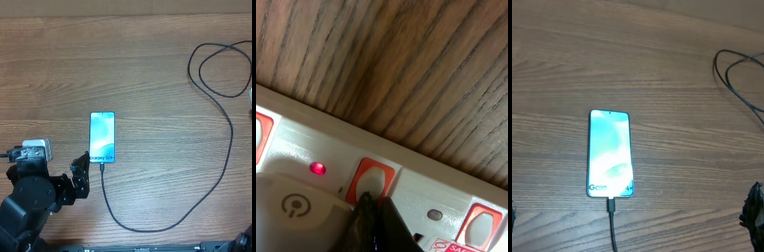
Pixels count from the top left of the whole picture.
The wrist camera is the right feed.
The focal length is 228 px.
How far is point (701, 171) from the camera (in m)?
0.43
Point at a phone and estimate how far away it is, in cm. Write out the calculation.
Location: (610, 152)
Opposite edges: (611, 111), (611, 196)
Apparent span = 196 - 111 = 85 px
Real span ≈ 15.4 cm
Distance = focal length × real span / apparent span = 228 × 15.4 / 85 = 41.3 cm
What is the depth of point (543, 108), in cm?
40.5
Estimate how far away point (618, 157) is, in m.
0.39
